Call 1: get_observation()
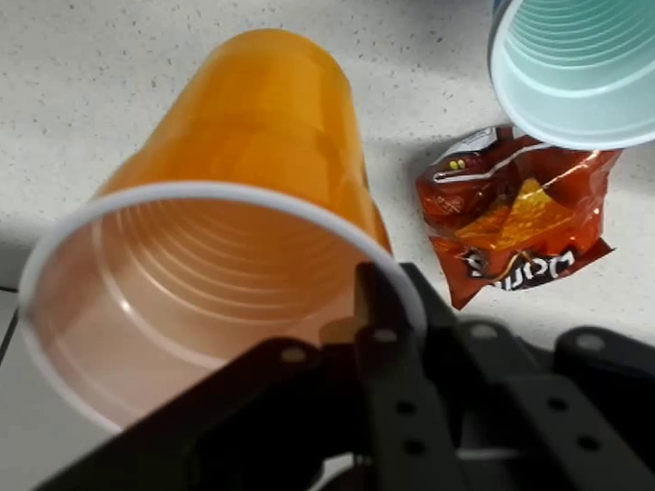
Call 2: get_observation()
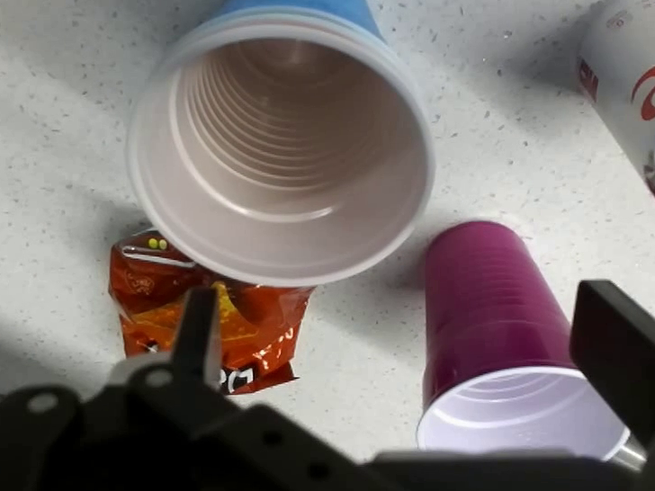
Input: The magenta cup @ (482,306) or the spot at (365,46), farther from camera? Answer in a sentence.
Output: I'd go with the magenta cup @ (482,306).
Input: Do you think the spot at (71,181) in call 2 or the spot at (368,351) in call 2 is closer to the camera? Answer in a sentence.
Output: The spot at (71,181) in call 2 is nearer.
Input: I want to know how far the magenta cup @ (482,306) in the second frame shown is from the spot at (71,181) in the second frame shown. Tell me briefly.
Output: Roughly 22 centimetres.
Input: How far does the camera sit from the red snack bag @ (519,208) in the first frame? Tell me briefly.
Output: About 38 centimetres from the camera.
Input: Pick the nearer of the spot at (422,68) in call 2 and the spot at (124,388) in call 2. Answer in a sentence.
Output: The spot at (124,388) in call 2 is closest.
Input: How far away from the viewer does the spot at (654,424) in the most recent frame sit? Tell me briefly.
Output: Maybe 13 centimetres.
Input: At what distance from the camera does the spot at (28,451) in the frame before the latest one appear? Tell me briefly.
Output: Depth: 45 centimetres.
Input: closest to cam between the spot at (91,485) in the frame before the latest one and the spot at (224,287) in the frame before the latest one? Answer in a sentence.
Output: The spot at (91,485) in the frame before the latest one is in front.
